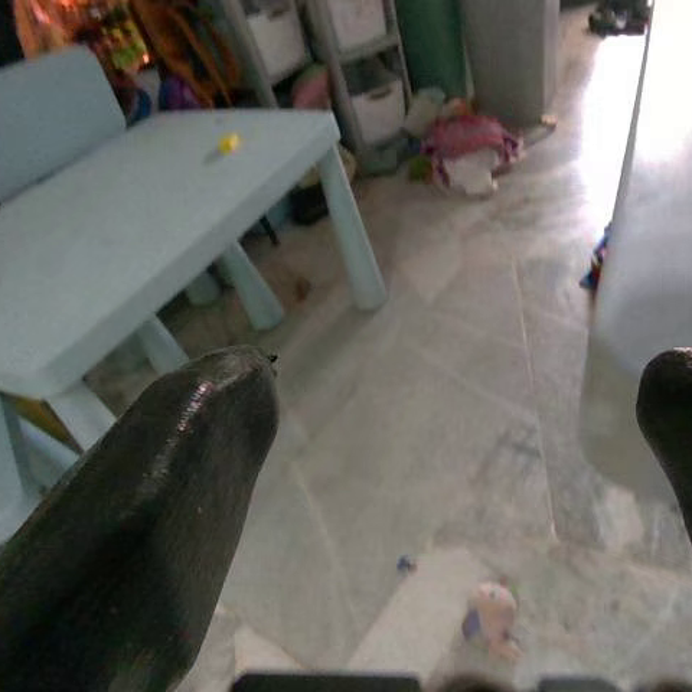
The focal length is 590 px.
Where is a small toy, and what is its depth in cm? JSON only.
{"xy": [492, 604], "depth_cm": 84.5}
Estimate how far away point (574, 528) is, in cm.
92.0
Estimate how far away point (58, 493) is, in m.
0.06
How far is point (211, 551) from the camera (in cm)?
7.6
